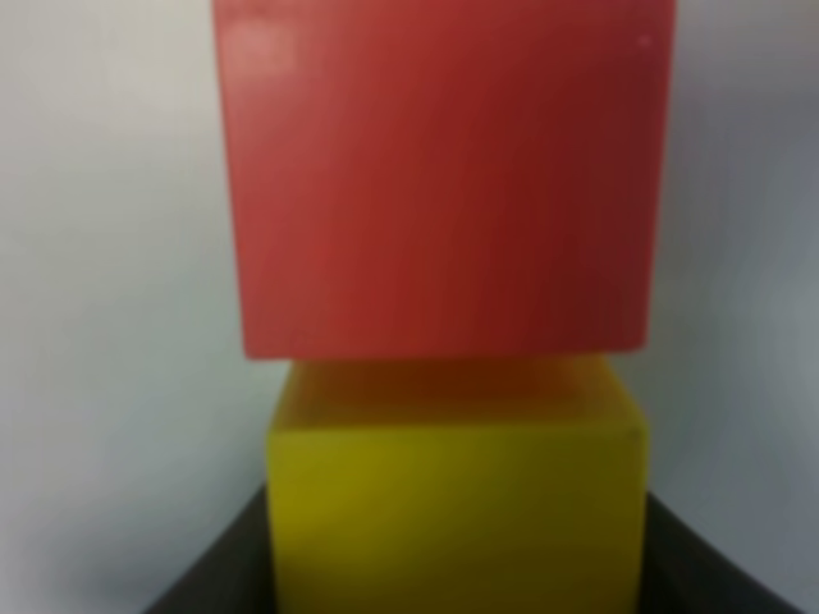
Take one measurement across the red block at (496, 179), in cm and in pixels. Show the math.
Real span ≈ 4.5 cm
Opposite edges: (230, 179), (658, 179)
Apparent span = 658 - 230 = 428 px
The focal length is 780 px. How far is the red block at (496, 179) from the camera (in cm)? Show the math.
Distance = focal length · real span / apparent span = 780 · 4.5 / 428 = 8.2 cm
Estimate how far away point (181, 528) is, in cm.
10.9
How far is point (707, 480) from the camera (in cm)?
10.9
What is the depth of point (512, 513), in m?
0.096
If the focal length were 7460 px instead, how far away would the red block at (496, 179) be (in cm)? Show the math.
Distance = focal length · real span / apparent span = 7460 · 4.5 / 428 = 78.4 cm
